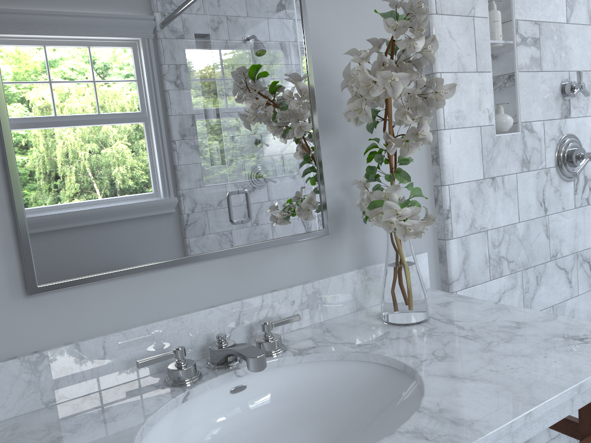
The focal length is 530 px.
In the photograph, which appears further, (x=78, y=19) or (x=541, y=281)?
(x=541, y=281)

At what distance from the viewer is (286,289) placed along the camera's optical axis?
1.29 m

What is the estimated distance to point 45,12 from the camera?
98cm

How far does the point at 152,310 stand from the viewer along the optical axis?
1.14 meters

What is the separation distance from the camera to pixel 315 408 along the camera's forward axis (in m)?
1.12

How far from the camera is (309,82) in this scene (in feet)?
4.23

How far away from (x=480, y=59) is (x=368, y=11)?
3492 millimetres

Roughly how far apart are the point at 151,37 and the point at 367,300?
84 centimetres

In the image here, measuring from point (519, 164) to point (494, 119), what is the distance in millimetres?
456

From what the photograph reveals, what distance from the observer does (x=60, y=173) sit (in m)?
1.01

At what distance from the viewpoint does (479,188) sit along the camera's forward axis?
13.9 ft

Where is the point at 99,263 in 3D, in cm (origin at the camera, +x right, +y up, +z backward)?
(-39, -8, -105)

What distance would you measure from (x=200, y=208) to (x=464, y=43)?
412cm

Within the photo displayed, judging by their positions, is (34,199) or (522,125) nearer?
(34,199)

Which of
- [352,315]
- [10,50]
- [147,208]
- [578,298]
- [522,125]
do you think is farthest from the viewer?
[522,125]

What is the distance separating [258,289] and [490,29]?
13.6ft

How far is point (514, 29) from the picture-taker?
175 inches

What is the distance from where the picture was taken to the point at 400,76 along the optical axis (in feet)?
3.37

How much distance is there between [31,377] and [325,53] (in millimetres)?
990

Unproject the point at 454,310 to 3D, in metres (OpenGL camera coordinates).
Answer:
(0.40, -0.23, -1.33)

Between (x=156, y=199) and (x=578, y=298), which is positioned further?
(x=578, y=298)

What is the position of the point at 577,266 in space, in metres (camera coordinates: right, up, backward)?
(2.04, -0.33, -3.80)

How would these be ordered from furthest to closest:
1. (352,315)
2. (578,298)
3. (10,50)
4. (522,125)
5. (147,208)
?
(522,125)
(578,298)
(352,315)
(147,208)
(10,50)
